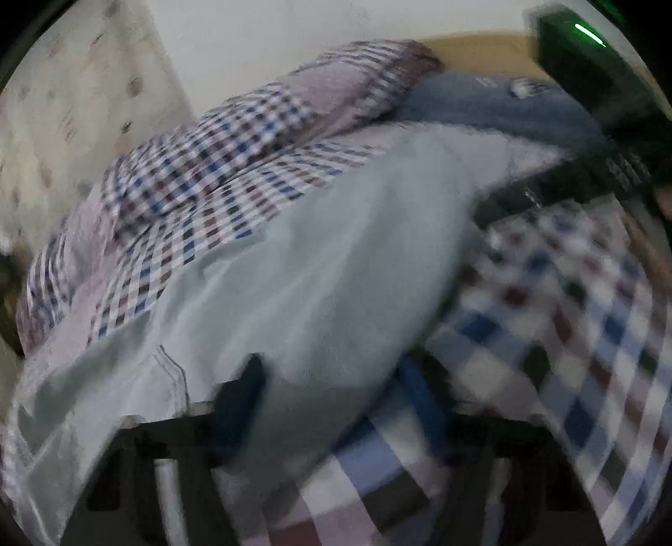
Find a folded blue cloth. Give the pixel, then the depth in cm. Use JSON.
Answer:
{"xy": [496, 109], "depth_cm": 46.2}

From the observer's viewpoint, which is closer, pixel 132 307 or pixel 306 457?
pixel 306 457

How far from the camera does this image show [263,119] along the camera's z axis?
57.1 centimetres

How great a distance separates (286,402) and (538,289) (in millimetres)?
189

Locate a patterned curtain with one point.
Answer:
[72,105]

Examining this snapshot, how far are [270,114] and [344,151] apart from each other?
250 millimetres

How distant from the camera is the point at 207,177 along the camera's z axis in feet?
1.905

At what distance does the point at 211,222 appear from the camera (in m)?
0.430

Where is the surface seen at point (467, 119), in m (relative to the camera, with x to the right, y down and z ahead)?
(0.401, -0.510, 0.559)

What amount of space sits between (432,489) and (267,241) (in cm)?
22.6

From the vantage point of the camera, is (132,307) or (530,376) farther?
(132,307)

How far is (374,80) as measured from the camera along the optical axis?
0.625m

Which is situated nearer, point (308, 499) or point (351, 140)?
point (308, 499)

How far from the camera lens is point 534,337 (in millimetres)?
124

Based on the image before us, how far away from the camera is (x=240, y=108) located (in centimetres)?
57.0

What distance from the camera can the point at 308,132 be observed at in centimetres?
64.2

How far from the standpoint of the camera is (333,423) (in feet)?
0.383

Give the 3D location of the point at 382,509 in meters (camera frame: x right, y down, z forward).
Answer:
(0.023, 0.098, 0.084)

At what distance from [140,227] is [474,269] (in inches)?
28.56
